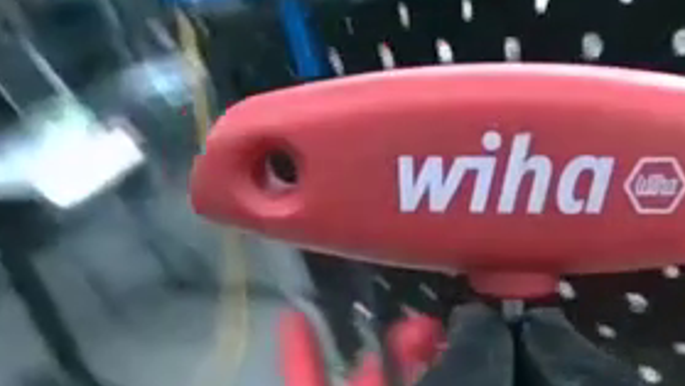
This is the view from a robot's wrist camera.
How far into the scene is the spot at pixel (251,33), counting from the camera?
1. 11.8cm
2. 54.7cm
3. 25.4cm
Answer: 3.
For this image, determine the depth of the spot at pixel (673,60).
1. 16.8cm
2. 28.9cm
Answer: 1.
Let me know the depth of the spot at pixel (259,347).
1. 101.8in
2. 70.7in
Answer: 1.
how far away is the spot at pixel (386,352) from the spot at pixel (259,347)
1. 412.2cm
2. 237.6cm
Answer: 2.
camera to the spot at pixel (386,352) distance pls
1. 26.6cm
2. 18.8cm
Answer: 1.
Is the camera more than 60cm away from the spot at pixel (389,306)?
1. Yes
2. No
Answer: 2.
